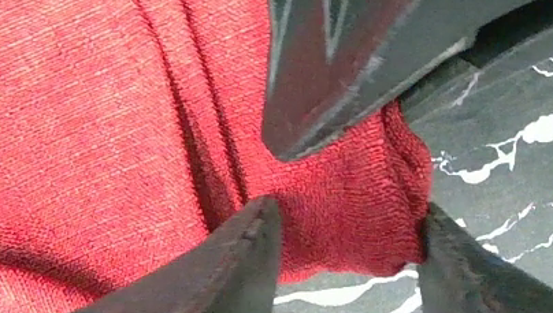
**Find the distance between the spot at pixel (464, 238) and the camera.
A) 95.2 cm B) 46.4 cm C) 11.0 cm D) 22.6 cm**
C) 11.0 cm

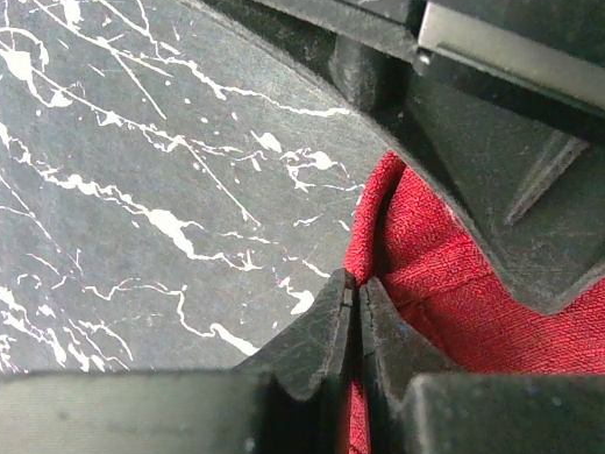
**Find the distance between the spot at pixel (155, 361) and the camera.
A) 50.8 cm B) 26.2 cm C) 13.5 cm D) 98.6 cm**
B) 26.2 cm

